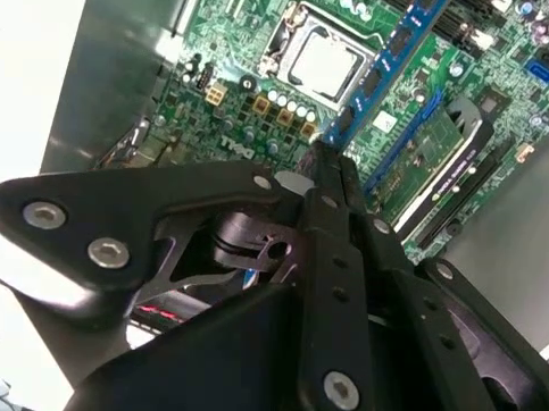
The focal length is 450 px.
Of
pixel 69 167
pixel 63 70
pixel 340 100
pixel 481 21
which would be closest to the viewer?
pixel 63 70

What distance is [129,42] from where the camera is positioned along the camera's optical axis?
21.9cm

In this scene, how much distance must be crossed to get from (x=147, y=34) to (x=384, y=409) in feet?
0.75

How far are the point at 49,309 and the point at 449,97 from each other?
0.28 metres

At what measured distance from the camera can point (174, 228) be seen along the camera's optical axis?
0.10m

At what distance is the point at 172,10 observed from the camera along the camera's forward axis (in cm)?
26.9

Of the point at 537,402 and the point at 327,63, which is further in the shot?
the point at 327,63

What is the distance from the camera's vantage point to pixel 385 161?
1.029 ft

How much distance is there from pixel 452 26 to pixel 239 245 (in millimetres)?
225

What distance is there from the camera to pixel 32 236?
6.9 centimetres

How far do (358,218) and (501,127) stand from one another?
21.9cm

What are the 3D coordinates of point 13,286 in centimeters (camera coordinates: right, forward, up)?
(-4.1, 7.2, -1.3)

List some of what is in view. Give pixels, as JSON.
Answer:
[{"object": "ram", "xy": [398, 40]}]

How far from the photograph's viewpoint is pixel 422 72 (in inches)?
11.23

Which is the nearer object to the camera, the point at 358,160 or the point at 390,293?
the point at 390,293

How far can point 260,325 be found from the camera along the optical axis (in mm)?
78

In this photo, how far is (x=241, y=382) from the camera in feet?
0.22

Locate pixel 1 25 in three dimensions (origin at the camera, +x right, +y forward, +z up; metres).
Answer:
(-0.095, 0.159, 0.063)
